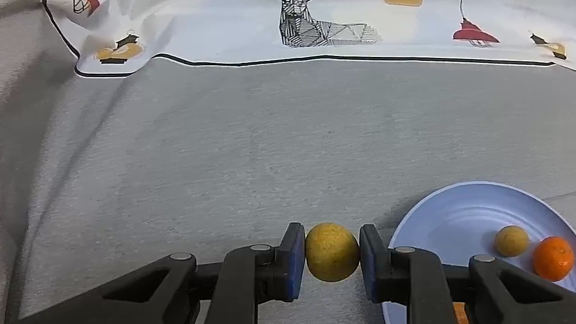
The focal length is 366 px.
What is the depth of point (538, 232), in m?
0.284
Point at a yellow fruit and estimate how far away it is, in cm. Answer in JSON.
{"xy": [332, 251], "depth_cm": 13.2}
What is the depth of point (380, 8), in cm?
48.3
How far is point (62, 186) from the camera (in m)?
0.250
